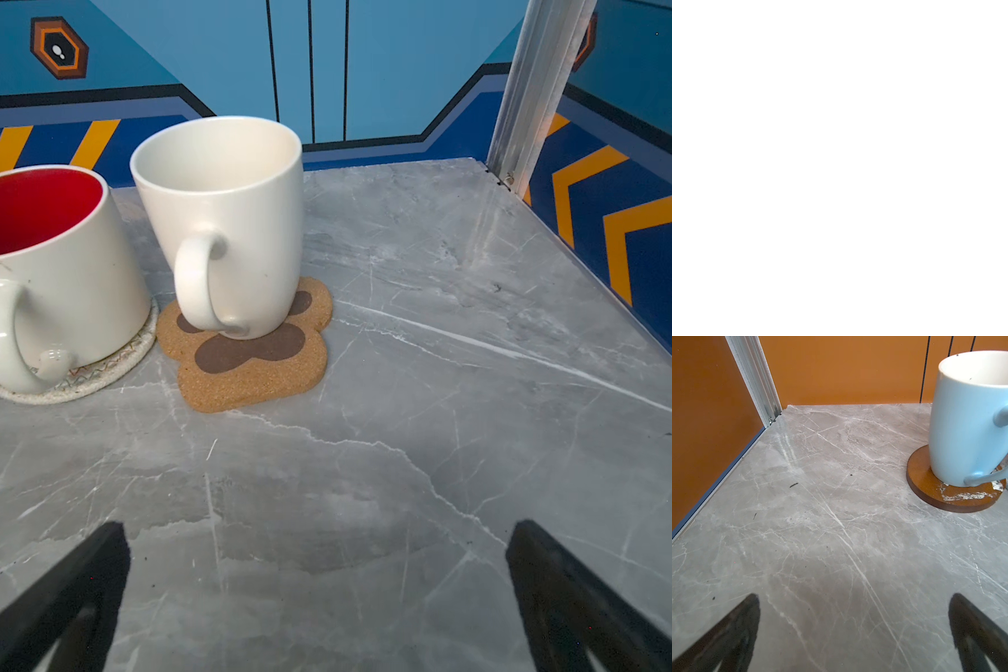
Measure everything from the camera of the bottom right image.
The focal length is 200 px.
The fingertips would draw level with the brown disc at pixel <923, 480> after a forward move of 150 mm.
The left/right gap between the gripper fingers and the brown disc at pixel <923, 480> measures 84 mm right.
